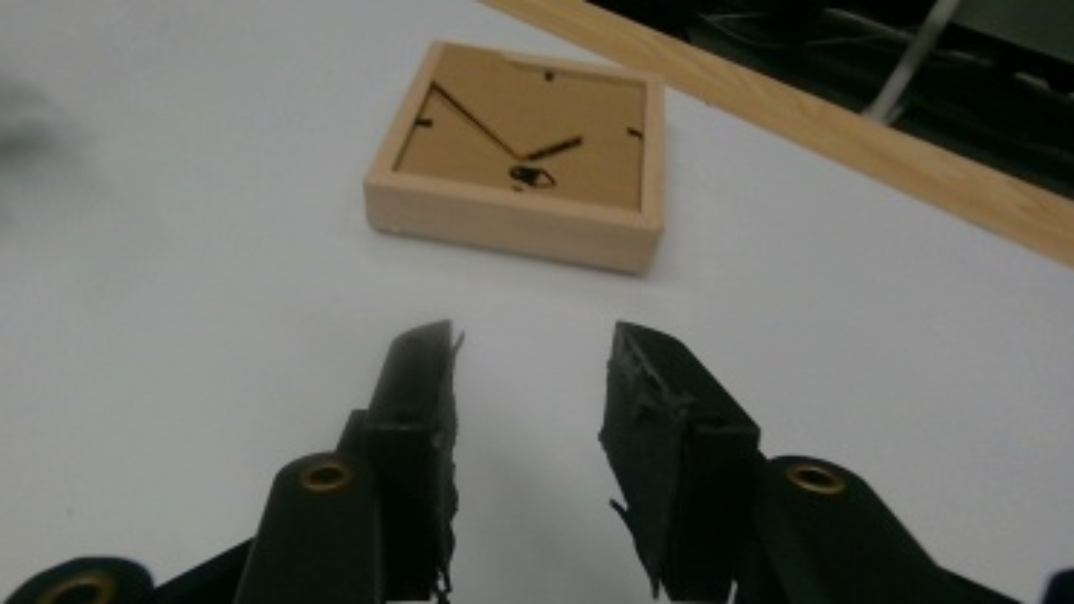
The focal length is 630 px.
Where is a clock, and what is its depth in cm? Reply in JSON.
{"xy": [515, 169], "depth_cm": 26.7}
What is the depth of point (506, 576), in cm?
19.0
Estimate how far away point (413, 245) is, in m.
0.276
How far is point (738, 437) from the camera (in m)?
0.074
